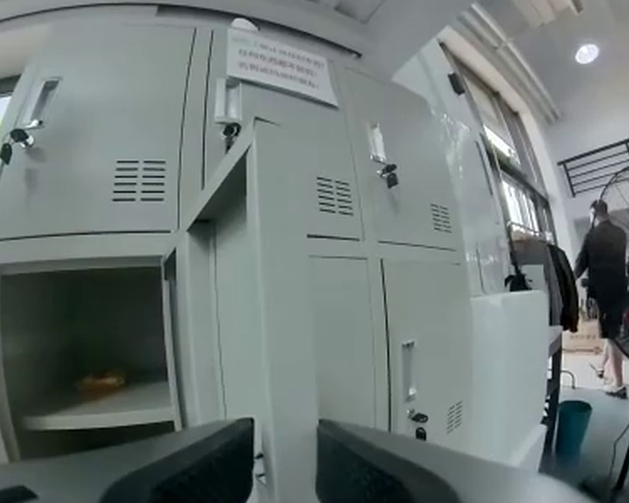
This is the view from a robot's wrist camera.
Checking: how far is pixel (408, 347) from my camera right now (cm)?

42.5 centimeters

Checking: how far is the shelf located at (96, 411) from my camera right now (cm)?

23.4 centimeters

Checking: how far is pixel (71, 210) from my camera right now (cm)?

23.5 centimeters

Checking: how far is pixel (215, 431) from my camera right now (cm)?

7.7 centimeters

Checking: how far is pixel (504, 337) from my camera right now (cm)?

49.8 centimeters

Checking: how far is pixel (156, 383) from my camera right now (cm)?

39.8 centimeters

